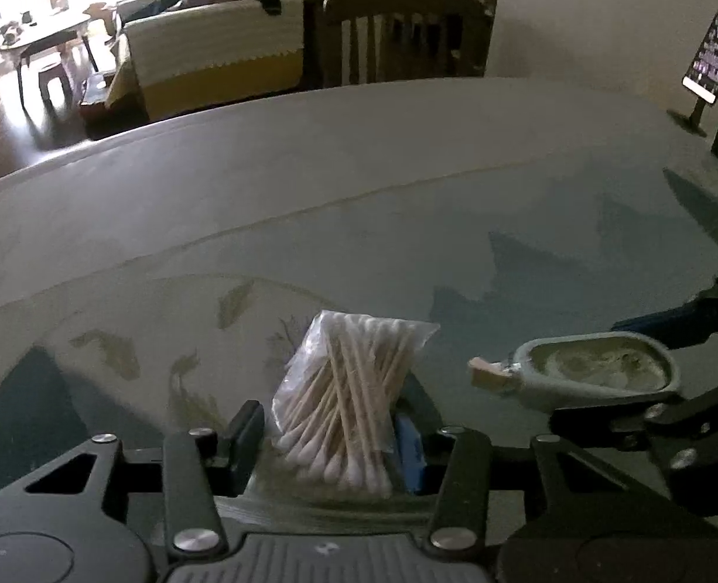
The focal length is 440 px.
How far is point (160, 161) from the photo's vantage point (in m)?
0.31

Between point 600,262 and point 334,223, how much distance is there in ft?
0.60

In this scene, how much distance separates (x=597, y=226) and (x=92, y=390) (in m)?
0.35

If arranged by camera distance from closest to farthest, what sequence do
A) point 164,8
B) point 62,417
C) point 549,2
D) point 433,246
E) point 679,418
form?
point 679,418
point 62,417
point 433,246
point 549,2
point 164,8

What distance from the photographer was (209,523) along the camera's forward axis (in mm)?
62

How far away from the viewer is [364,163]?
32.0cm

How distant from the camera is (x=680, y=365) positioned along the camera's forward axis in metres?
0.22

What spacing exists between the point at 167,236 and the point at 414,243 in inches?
6.05

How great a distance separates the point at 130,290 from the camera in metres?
0.23

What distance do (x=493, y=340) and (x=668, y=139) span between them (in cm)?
48.3

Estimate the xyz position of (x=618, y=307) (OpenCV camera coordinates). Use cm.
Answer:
(16.5, 0.9, 24.3)

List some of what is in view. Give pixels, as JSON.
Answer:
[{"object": "phone stand", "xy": [696, 115]}, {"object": "slatted wooden chair", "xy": [401, 38]}, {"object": "crinkly clear swab bag", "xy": [348, 384]}]

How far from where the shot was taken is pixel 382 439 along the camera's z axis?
0.440 ft

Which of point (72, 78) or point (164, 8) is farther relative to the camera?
point (72, 78)

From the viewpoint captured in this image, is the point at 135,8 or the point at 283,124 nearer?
the point at 283,124

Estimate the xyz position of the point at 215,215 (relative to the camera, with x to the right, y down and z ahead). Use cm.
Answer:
(-9.2, -5.0, 27.0)

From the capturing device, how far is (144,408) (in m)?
0.18

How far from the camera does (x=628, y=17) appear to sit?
2.003 feet
